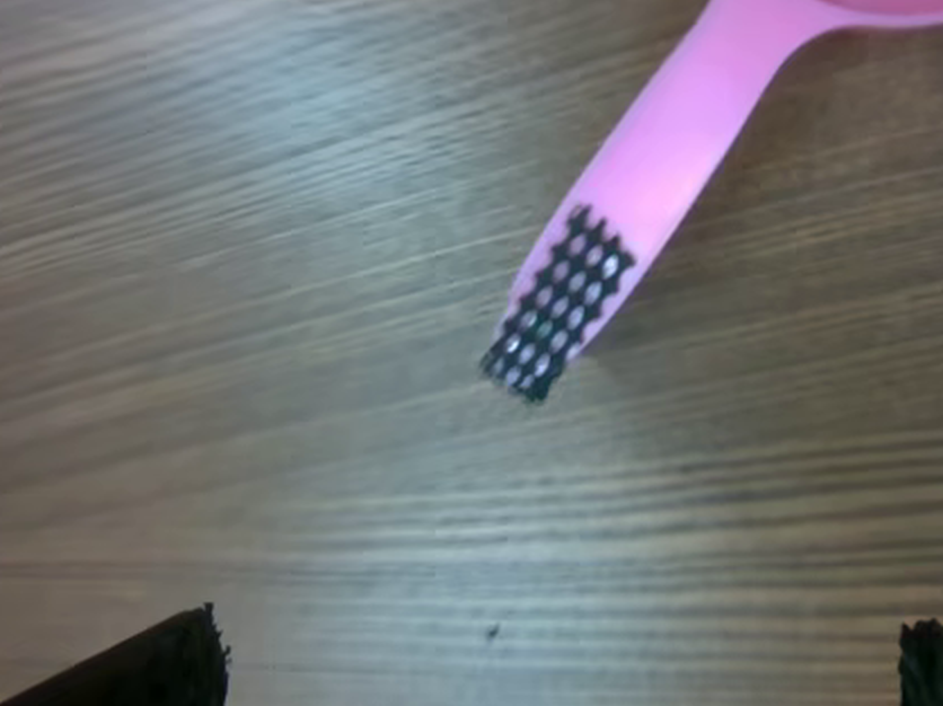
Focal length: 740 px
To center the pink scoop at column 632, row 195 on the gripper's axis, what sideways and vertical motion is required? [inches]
right 0.5 inches; up 1.7 inches
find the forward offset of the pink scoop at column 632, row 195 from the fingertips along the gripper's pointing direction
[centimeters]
8.2 centimeters
